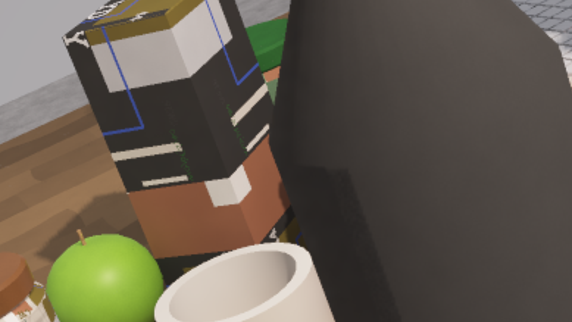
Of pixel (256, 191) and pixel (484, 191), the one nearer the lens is pixel (484, 191).
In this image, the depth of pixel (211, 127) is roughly 31.7 inches.
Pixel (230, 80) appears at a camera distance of 32.7 inches.
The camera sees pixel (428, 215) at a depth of 14.5 inches.
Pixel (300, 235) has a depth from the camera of 34.7 inches.
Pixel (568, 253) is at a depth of 15.1 inches.
